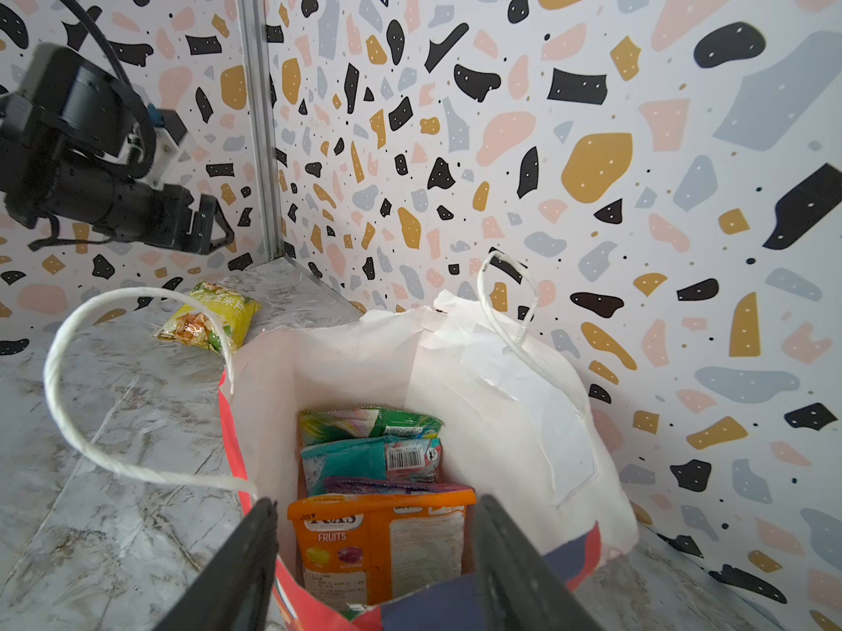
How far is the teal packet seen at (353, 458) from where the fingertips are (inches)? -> 9.5
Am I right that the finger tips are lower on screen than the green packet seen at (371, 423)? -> yes
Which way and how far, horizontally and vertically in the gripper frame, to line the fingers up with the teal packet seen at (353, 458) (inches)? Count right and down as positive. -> [-0.9, 6.6]
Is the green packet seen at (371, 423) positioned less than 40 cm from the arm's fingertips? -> yes
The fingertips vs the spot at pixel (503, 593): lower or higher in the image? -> higher
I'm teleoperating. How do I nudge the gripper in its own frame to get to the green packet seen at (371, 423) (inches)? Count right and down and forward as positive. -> [-0.3, 5.7, 7.5]
